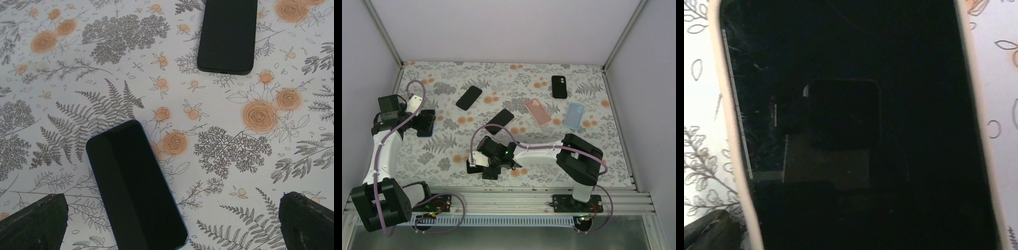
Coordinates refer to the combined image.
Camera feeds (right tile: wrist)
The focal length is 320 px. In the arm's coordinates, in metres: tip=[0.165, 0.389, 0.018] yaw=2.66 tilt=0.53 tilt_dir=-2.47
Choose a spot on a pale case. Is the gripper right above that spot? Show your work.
Pale case: at (734, 117)
Going straight down, the gripper lands at: (886, 219)
Gap right in the picture ≈ -0.047 m
Gap up in the picture ≈ 0.033 m
Picture right, in the arm's axes = (cos(yaw), sin(yaw)) = (cos(2.66), sin(2.66)) = (-0.886, 0.463)
Picture up, in the arm's axes = (-sin(yaw), cos(yaw)) = (-0.463, -0.886)
Move = gap right × picture right + gap up × picture up = -0.047 × (-0.886, 0.463) + 0.033 × (-0.463, -0.886) = (0.026, -0.051) m
New position = tip + move = (0.165, 0.389) + (0.026, -0.051) = (0.191, 0.338) m
Length of the move = √(0.026² + (-0.051)²) = 0.057 m
Lined up (within 0.02 m)? 0.057 ≥ 0.02, so no
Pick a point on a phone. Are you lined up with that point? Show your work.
Phone: at (866, 132)
Going straight down, the gripper lands at: (886, 219)
Gap right in the picture ≈ -0.007 m
Gap up in the picture ≈ 0.028 m
Picture right, in the arm's axes = (cos(yaw), sin(yaw)) = (cos(2.66), sin(2.66)) = (-0.886, 0.463)
Picture up, in the arm's axes = (-sin(yaw), cos(yaw)) = (-0.463, -0.886)
Move = gap right × picture right + gap up × picture up = -0.007 × (-0.886, 0.463) + 0.028 × (-0.463, -0.886) = (-0.007, -0.028) m
New position = tip + move = (0.165, 0.389) + (-0.007, -0.028) = (0.158, 0.361) m
Length of the move = √((-0.007)² + (-0.028)²) = 0.029 m
Lined up (within 0.02 m)? 0.029 ≥ 0.02, so no
